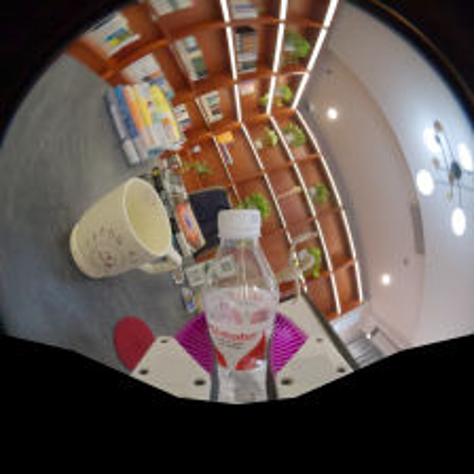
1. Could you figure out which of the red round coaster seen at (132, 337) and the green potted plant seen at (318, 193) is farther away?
The green potted plant.
